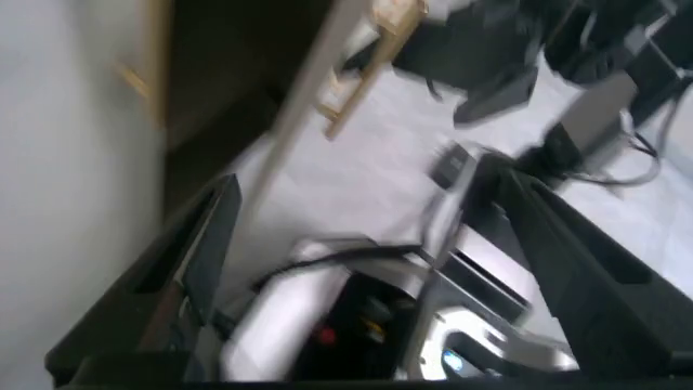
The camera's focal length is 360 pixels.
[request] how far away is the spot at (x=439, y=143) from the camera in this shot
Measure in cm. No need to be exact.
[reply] About 128 centimeters.
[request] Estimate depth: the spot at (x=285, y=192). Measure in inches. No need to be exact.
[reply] Its depth is about 35 inches.
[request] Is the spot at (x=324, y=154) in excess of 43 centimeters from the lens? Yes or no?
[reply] Yes
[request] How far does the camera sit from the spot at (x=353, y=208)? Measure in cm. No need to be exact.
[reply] The camera is 97 centimeters from the spot at (x=353, y=208).
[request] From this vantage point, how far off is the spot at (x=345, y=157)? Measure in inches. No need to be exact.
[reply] Close to 41 inches.
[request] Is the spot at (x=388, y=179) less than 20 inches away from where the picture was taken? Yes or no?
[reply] No
